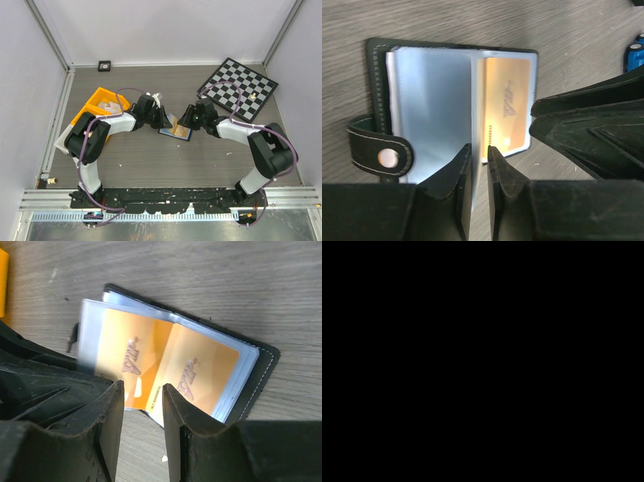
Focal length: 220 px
Looking down the gripper's axis, the fingertips are behind the orange-tan credit card at <200, 376> by 0.015 meters.
To line up with the orange-tan credit card at <200, 376>, the gripper must shift right.
